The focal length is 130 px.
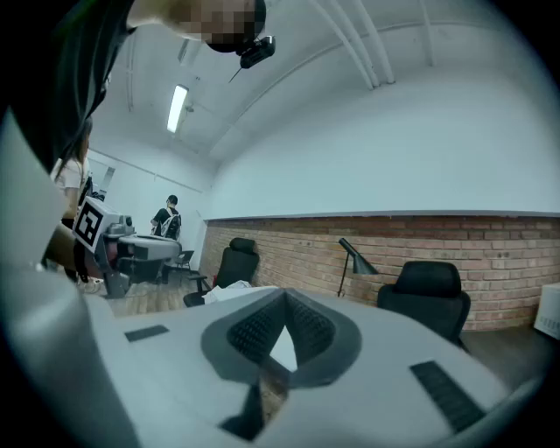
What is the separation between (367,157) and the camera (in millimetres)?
806

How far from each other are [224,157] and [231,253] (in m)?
3.130

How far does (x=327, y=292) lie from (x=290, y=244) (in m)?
0.540

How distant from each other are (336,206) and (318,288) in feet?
2.070

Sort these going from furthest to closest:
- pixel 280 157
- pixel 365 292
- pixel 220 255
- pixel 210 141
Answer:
pixel 210 141 → pixel 220 255 → pixel 280 157 → pixel 365 292

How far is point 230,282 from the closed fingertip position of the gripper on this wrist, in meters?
1.534

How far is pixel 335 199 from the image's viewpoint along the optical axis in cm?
90.7

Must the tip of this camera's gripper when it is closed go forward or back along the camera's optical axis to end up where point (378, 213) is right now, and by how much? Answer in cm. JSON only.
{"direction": "forward", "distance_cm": 61.3}

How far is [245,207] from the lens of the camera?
177.4cm

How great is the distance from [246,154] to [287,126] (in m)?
1.077

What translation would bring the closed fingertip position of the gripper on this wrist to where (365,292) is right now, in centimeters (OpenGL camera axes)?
(52.4, -39.8, -61.5)

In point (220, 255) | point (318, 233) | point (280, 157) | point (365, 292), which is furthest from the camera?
point (220, 255)

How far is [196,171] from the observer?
10.464 ft

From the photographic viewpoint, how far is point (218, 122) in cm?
224.3

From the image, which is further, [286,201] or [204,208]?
[204,208]

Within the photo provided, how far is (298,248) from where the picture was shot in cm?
117.6

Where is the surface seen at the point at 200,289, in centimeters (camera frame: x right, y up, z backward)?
(-97.9, -77.2, -129.8)

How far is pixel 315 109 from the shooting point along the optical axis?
135.2 cm

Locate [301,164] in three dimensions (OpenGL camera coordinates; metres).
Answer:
(0.163, 0.575, -1.248)

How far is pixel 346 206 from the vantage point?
836 mm

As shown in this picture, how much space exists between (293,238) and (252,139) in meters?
2.372

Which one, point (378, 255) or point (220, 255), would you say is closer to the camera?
point (378, 255)

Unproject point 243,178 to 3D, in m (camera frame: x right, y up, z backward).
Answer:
(-0.696, 0.756, -2.116)

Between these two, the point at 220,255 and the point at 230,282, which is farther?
the point at 220,255

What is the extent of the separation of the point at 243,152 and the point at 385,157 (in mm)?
2630

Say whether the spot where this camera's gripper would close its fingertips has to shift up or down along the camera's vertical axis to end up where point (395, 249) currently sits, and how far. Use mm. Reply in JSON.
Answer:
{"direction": "down", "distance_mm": 114}

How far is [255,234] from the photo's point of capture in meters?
1.686
